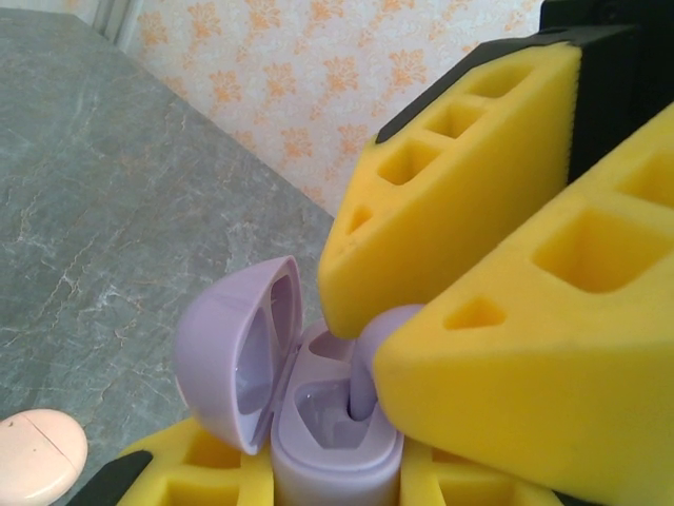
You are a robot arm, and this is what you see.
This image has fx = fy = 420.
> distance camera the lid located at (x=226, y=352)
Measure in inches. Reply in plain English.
The image puts the lid located at (x=226, y=352) at a depth of 2 inches.
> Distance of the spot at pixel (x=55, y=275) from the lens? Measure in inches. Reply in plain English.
As far as I can tell, the spot at pixel (x=55, y=275) is 12 inches from the camera.
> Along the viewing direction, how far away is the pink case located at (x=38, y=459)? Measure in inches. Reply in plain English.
The pink case located at (x=38, y=459) lies at roughly 8 inches from the camera.
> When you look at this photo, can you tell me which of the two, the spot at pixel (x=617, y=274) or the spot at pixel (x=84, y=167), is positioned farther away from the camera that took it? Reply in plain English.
Of the spot at pixel (x=617, y=274) and the spot at pixel (x=84, y=167), the more remote from the camera is the spot at pixel (x=84, y=167).
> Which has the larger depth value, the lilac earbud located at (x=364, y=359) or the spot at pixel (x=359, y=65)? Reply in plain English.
Between the lilac earbud located at (x=364, y=359) and the spot at pixel (x=359, y=65), the more distant from the lens is the spot at pixel (x=359, y=65).
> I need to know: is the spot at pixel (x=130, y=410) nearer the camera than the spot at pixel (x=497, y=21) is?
yes
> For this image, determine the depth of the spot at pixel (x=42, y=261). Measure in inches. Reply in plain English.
Measured from the camera, the spot at pixel (x=42, y=261) is 12 inches away.
